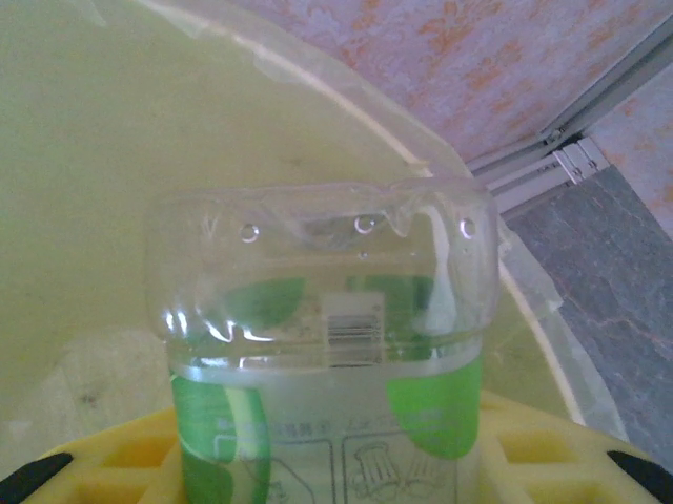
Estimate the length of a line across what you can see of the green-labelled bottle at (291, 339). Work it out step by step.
True size ~ 5.0 cm
Edge pixels: (163, 339), (483, 339)
Apparent size = 483 - 163 = 320 px
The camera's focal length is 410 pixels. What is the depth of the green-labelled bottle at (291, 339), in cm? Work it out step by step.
Depth = focal length * true size / apparent size = 410 * 5.0 / 320 = 6.4 cm
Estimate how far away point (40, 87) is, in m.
0.11
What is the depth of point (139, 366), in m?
0.19
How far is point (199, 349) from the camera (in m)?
0.06
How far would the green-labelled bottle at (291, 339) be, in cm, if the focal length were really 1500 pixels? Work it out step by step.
Depth = focal length * true size / apparent size = 1500 * 5.0 / 320 = 23.4 cm
